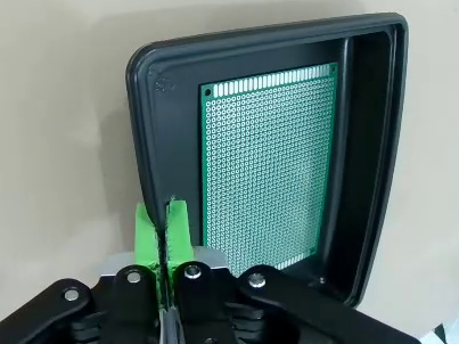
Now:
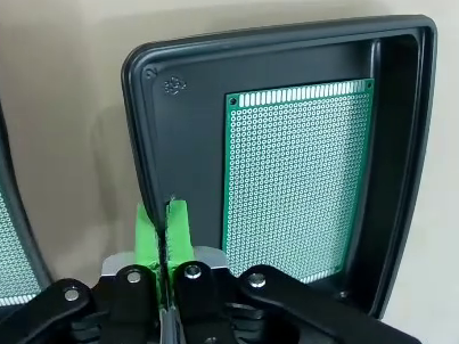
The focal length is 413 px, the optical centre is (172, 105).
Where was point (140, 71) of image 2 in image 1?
moved
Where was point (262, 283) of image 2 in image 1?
on the gripper
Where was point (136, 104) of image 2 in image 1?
moved
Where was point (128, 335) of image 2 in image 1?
on the gripper
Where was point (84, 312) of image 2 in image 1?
on the gripper
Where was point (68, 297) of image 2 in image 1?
on the gripper
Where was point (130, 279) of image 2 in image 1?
on the gripper
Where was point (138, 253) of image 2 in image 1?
on the gripper
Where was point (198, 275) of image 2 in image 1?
on the gripper
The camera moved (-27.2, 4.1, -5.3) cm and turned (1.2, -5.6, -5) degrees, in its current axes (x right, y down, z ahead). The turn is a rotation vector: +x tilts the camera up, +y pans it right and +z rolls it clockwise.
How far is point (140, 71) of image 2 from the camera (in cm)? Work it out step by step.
Match in image 1: it moved, so can't triangulate
Estimated depth: about 11.9 cm
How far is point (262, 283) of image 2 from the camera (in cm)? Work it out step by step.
Match in image 1: it moves with the camera, so can't triangulate
Estimated depth: about 9.7 cm
